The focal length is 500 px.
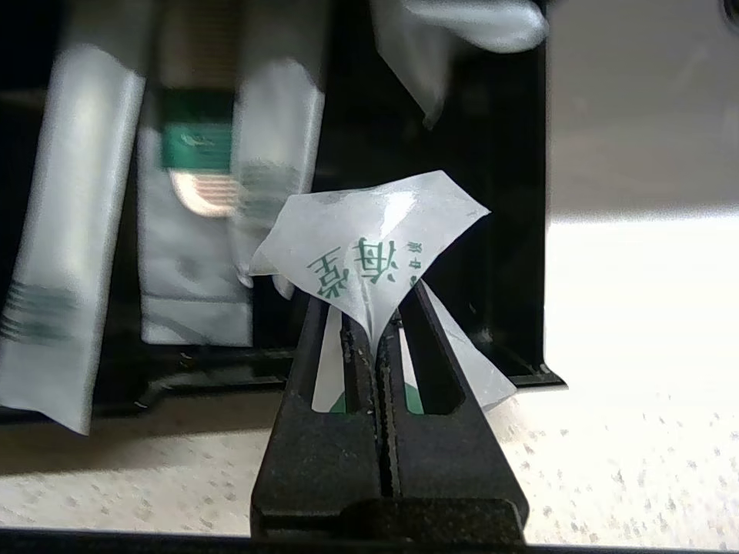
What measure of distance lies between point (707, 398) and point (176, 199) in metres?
0.23

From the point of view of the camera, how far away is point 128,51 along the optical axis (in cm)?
14.2

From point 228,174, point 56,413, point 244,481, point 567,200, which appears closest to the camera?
point 56,413

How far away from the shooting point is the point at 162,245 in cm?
17.4

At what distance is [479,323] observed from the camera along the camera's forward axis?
0.19m

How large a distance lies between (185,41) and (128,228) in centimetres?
6.7

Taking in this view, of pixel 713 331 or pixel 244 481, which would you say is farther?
pixel 713 331

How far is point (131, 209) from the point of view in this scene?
0.17m

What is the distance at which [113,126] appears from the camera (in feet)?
0.46

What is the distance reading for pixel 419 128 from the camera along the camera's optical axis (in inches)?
7.31

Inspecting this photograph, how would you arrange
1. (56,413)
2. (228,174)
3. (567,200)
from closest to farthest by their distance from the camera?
(56,413) → (228,174) → (567,200)

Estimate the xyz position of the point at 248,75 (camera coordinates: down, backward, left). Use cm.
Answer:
(-6.4, -15.7, 3.9)

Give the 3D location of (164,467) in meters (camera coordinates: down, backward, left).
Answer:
(0.079, -0.198, 0.085)

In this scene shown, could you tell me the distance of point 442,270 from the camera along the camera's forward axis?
19.5cm

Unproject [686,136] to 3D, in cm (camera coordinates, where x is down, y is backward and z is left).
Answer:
(-9.5, -36.0, -21.3)

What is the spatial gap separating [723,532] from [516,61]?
0.708ft

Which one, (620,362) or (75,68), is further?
(620,362)

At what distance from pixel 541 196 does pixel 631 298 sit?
22.8 centimetres

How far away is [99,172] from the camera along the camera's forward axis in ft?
0.46

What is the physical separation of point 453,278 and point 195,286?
0.10m

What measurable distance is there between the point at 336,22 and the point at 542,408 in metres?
0.17

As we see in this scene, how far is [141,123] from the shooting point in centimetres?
16.8

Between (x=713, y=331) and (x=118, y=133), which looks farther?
(x=713, y=331)
